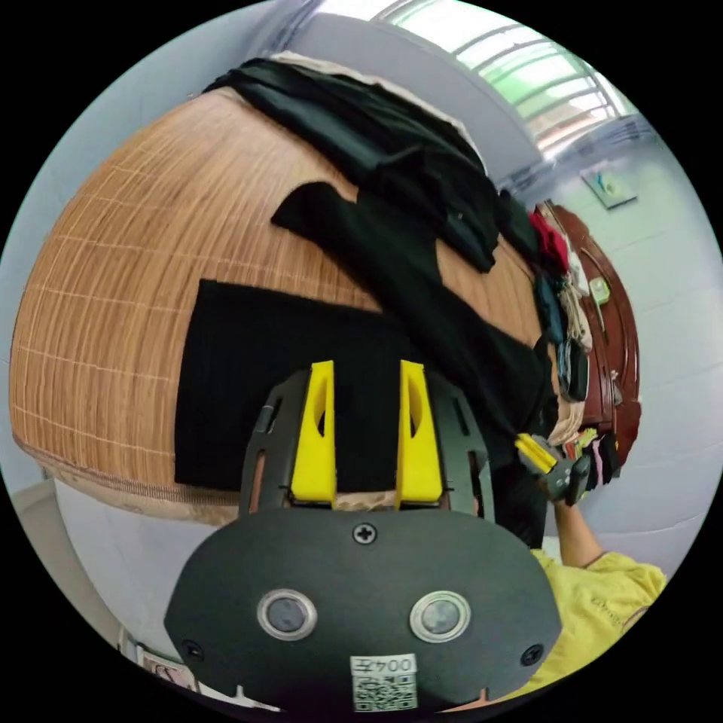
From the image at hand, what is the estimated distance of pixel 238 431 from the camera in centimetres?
24.0

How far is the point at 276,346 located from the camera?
0.923ft

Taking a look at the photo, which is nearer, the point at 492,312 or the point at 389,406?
the point at 389,406

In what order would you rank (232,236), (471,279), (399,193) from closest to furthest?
(232,236) → (399,193) → (471,279)

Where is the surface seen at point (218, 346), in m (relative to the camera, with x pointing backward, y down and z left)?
(-0.243, -0.030, 0.193)

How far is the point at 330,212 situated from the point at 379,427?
1.224ft

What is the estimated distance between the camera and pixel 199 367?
0.747 ft

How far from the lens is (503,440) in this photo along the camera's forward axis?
20.03 inches

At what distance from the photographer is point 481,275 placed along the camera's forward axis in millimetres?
643

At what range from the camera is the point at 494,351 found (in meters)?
0.465

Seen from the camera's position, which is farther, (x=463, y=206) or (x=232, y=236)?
(x=463, y=206)

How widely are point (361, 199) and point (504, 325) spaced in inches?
25.08

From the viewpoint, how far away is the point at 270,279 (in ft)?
0.987

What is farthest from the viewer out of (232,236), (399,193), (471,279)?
(471,279)

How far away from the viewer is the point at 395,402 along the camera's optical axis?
35.7cm

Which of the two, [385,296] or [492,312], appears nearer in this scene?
[385,296]

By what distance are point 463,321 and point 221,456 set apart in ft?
1.727

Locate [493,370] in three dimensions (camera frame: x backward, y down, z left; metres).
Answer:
(-0.477, 0.006, -0.327)

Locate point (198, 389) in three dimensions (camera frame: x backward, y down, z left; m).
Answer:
(-0.223, 0.027, 0.211)

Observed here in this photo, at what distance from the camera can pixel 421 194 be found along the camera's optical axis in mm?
447

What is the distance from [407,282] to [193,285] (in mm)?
367

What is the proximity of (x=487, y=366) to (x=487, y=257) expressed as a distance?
1.565 feet

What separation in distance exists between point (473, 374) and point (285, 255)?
1.510 feet
